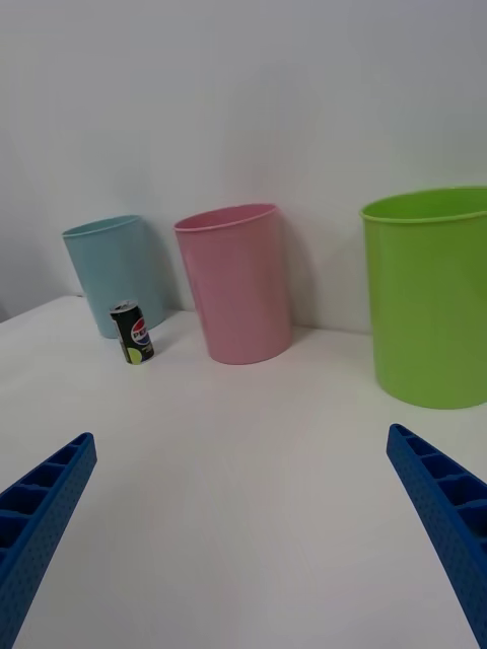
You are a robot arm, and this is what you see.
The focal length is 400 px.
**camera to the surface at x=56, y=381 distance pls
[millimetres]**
680

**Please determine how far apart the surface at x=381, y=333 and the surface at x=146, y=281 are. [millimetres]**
491

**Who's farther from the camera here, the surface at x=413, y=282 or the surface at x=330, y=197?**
surface at x=330, y=197

